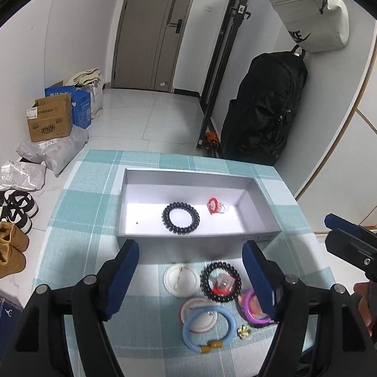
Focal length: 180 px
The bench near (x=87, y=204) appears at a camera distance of 23.0 cm.
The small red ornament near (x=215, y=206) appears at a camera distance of 25.9 cm.
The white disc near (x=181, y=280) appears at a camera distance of 18.3 cm.
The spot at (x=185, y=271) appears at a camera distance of 19.2 cm.
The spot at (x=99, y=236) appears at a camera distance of 20.0 cm.
